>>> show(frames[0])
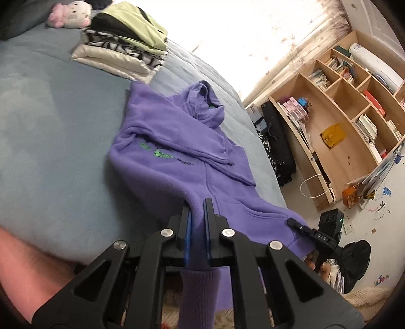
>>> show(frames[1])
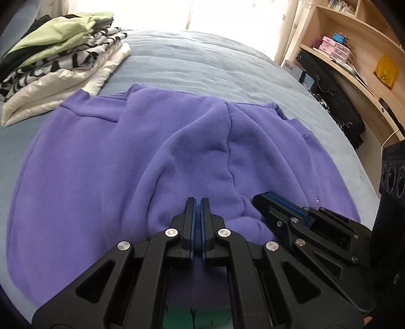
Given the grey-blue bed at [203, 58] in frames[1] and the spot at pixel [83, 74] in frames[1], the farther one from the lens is the grey-blue bed at [203, 58] in frames[1].
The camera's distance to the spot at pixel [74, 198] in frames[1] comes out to 0.10 metres.
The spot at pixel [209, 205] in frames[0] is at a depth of 0.11 metres.
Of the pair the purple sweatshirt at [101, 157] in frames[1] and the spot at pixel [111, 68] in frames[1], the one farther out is the spot at pixel [111, 68] in frames[1].
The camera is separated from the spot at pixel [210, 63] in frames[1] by 0.45 metres.
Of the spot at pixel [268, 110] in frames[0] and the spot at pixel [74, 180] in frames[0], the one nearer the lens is the spot at pixel [74, 180] in frames[0].
